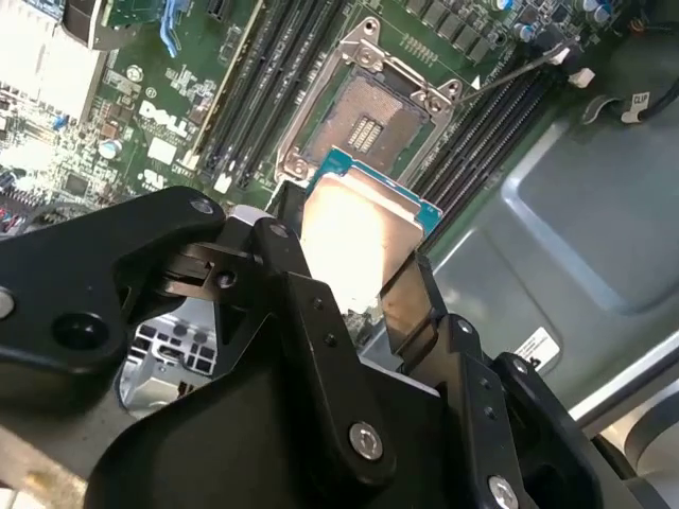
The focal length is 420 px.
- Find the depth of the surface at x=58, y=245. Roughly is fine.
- 7 cm
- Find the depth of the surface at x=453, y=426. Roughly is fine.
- 8 cm
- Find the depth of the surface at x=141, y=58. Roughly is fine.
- 21 cm
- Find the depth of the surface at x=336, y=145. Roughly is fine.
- 24 cm
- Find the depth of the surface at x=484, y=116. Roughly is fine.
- 24 cm
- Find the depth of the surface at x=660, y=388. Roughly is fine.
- 15 cm
